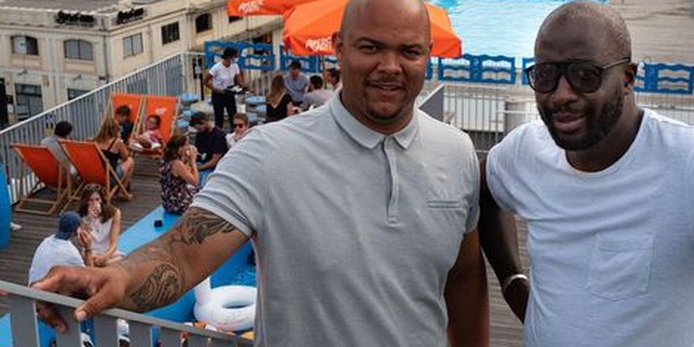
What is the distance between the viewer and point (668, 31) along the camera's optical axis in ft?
75.9

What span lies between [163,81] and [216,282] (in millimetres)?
6198

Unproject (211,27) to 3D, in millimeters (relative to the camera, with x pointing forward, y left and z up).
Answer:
(44521, 6181, 6707)

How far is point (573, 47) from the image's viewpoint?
2.12 meters

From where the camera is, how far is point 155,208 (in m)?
9.06

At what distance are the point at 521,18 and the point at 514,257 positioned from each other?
23.1 meters

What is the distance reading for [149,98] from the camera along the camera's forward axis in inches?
435

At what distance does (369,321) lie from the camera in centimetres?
214

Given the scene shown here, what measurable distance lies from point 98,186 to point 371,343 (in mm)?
7025

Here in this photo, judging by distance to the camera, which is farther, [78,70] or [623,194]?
[78,70]

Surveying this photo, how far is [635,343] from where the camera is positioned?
2.10 m

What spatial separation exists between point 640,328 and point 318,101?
725 centimetres

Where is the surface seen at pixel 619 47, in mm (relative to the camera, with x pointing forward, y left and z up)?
(2141, -606, 279)

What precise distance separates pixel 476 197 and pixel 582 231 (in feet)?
0.99

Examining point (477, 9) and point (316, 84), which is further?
point (477, 9)

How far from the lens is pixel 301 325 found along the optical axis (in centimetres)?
214

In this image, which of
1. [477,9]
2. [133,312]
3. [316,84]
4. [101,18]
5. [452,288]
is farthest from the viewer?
[101,18]

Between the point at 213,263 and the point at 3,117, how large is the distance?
1807 inches

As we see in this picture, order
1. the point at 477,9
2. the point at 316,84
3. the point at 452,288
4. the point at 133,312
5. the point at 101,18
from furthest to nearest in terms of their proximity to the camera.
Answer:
1. the point at 101,18
2. the point at 477,9
3. the point at 316,84
4. the point at 452,288
5. the point at 133,312

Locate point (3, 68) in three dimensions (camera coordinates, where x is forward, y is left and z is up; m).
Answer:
(43.32, 15.17, 4.66)

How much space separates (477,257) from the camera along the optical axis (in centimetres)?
245

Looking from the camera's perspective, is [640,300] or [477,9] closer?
[640,300]

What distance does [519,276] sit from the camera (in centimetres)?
260
